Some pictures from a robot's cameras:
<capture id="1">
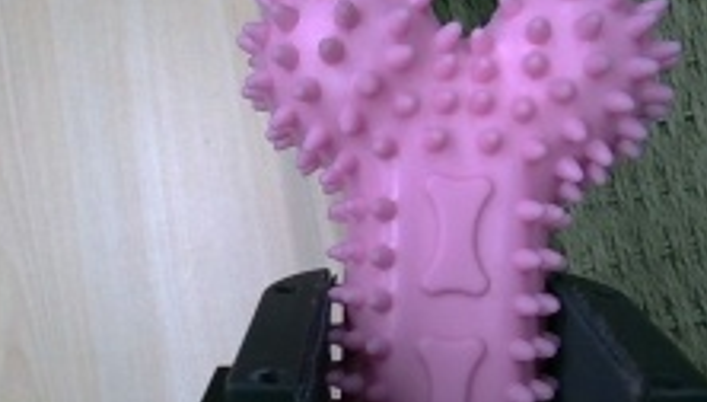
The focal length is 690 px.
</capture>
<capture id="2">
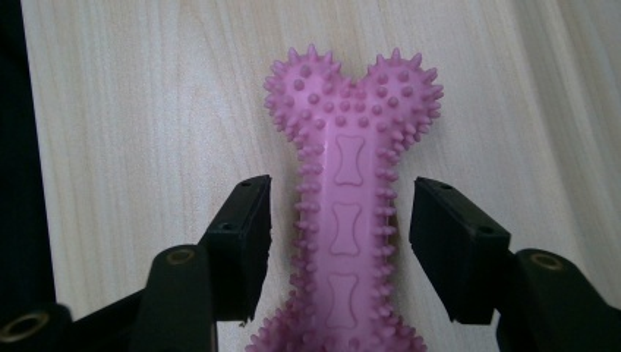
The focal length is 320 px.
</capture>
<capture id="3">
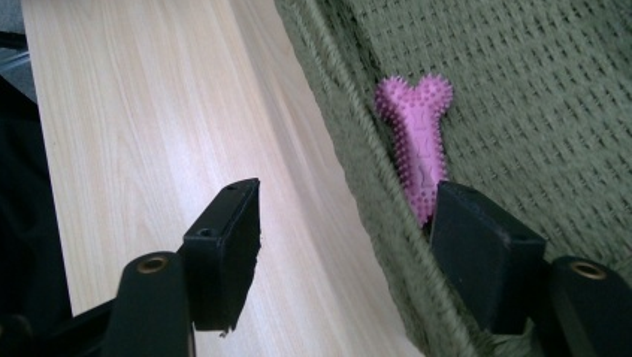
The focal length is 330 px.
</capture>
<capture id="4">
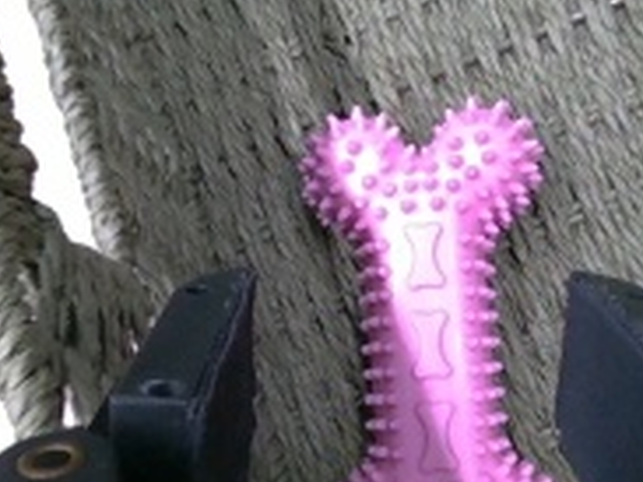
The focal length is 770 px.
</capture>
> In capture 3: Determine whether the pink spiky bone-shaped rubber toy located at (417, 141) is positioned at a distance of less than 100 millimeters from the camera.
no
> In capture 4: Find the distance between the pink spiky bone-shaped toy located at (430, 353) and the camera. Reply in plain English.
The pink spiky bone-shaped toy located at (430, 353) is at a depth of 172 millimeters.
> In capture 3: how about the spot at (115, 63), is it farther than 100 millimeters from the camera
yes
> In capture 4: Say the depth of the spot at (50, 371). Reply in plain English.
The spot at (50, 371) appears at a camera distance of 96 millimeters.
